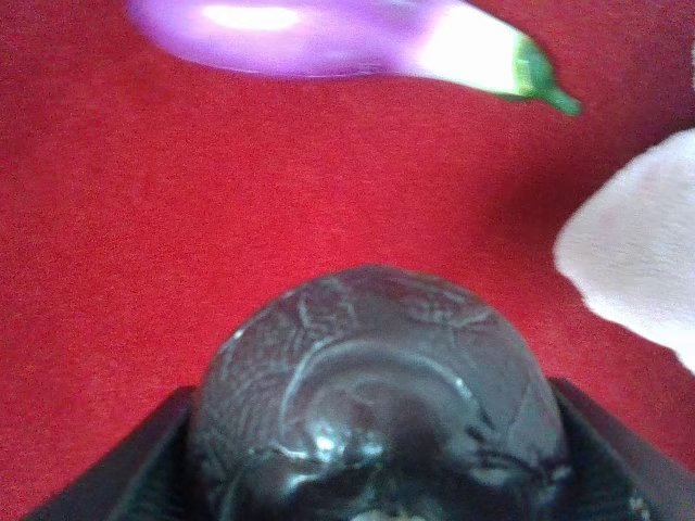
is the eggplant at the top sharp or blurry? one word Blurry
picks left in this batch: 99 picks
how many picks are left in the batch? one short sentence There are 99 picks left in the batch.
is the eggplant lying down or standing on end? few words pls lying on its side
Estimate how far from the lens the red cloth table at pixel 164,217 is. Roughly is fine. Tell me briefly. Approximately 33 centimetres.
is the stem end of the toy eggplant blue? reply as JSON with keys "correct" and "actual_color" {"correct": false, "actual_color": "green"}
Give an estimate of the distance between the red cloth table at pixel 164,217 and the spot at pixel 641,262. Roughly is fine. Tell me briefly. Straight line: 22 centimetres.
